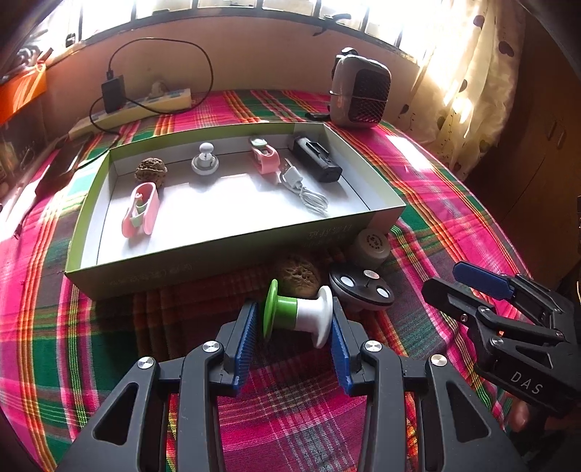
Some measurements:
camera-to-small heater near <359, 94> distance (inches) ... 11.1
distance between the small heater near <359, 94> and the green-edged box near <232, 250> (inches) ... 12.7
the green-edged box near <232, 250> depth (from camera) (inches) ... 4.7
